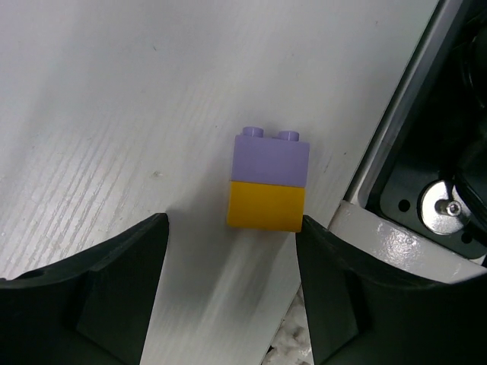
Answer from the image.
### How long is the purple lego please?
around 0.031 m

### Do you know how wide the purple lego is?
around 0.019 m

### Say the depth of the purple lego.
around 0.125 m

